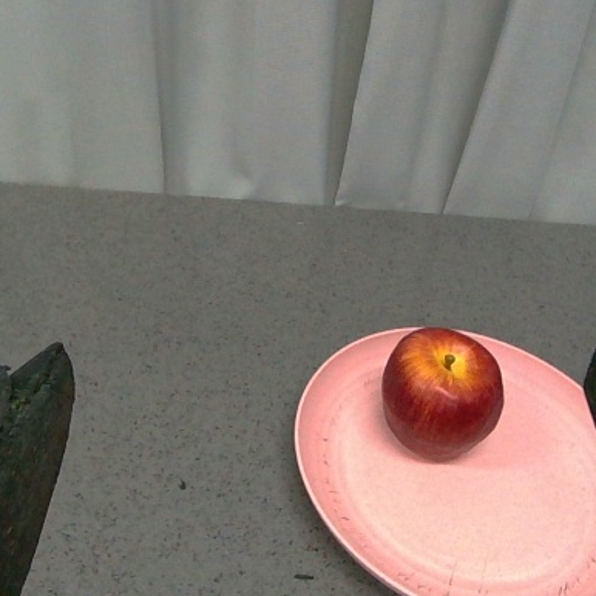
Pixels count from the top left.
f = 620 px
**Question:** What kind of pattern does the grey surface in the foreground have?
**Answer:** Fine dark speckles

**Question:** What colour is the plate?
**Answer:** Pink

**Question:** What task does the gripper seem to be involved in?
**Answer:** It seems to be placing an apple on a plate or picking it up from there.

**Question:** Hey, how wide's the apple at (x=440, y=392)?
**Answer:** The span of the apple at (x=440, y=392) from edge to edge is 7.7 cm.

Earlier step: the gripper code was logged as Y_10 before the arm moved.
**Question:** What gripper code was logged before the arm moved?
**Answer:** Y_10

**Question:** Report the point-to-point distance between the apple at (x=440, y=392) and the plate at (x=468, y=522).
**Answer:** Going straight from the apple at (x=440, y=392) to the plate at (x=468, y=522) covers 8.1 cm.

